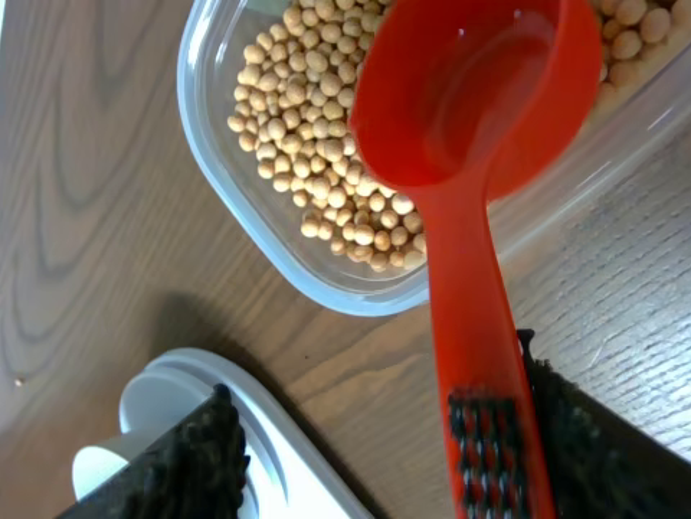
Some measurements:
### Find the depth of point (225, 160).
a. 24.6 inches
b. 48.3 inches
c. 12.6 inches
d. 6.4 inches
d.

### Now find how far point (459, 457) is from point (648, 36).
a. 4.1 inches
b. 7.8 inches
a.

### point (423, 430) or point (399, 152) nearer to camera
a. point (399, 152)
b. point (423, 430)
a.

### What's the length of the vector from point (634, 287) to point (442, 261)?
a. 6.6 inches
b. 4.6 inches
b.

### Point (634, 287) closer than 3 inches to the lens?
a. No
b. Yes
a.

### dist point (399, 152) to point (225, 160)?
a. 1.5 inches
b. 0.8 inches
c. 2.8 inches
c.

